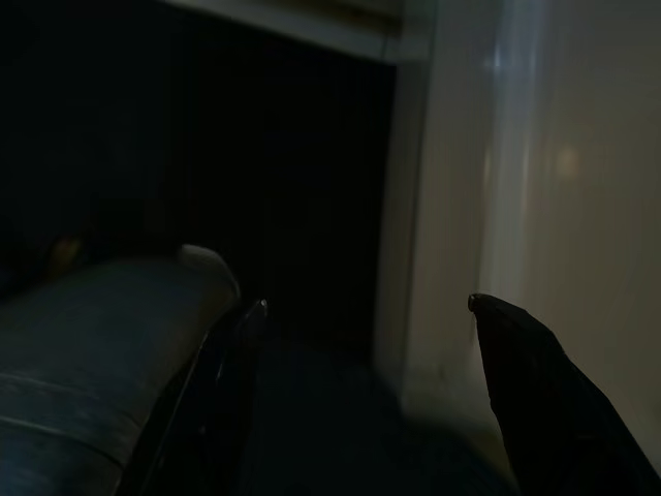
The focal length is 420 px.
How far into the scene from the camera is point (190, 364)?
0.080 m

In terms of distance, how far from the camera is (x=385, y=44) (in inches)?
26.19

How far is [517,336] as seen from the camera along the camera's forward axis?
84 millimetres

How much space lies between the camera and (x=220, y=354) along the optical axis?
80 mm

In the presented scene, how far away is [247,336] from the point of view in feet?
0.300

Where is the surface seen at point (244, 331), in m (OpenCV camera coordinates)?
(-0.018, 0.019, 0.090)

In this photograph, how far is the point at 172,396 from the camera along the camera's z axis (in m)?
0.070

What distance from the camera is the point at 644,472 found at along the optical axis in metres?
0.061

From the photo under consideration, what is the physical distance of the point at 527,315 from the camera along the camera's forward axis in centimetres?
9.3

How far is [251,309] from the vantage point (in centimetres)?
9.6

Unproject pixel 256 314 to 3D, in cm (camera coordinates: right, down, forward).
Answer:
(-1.7, 1.7, 9.9)
